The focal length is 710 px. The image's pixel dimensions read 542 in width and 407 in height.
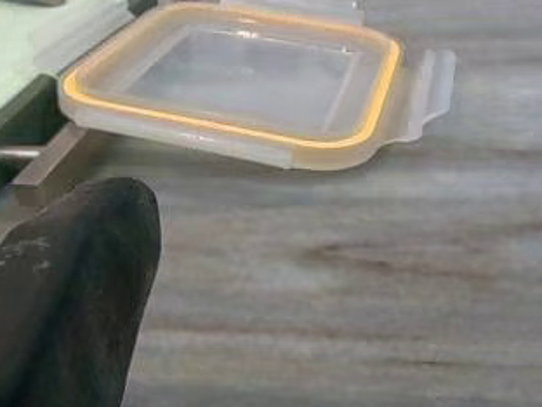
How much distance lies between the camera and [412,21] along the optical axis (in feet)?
1.290

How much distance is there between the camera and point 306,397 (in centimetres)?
18.6

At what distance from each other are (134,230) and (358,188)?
0.174 metres

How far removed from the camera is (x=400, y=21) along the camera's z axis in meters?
0.394

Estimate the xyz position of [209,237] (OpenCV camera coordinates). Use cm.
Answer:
(-2.1, 1.1, 24.5)

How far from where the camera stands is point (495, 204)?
0.809ft

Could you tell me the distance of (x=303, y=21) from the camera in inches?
14.43

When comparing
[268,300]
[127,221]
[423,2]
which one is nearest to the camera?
[127,221]

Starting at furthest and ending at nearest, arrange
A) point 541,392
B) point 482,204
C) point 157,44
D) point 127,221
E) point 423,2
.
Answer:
point 423,2 > point 157,44 > point 482,204 > point 541,392 > point 127,221

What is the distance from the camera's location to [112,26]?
1.164ft

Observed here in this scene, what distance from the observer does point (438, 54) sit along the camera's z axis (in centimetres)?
35.0

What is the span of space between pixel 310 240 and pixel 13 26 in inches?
8.83

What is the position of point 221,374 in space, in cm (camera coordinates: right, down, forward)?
(-1.3, 4.6, 19.5)

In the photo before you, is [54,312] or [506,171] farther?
[506,171]

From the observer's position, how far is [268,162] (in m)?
0.262

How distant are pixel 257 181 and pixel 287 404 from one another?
106 mm

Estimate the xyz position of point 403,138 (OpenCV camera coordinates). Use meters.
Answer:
(0.053, -0.026, 0.277)

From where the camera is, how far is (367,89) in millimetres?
308

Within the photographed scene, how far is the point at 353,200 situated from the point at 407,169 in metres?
0.029

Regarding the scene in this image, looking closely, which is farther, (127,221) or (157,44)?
(157,44)

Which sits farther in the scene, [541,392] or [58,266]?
[541,392]

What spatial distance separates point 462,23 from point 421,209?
0.592 feet

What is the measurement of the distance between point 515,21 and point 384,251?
0.217m
